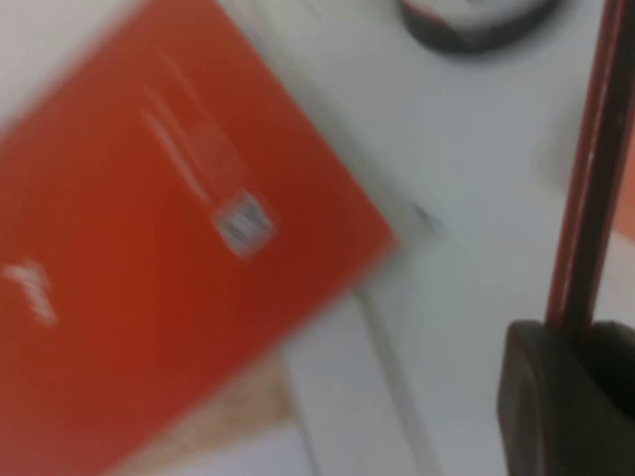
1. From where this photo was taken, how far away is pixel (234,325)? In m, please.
The depth is 0.326 meters.
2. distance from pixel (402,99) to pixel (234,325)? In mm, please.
approx 139 millimeters
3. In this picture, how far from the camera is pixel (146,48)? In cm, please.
I'd estimate 41.9 centimeters.
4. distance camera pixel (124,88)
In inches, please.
The camera is 16.3 inches from pixel (124,88).
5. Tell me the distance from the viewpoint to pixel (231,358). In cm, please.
Looks like 31.9 centimeters.
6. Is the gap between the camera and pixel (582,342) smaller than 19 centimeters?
yep
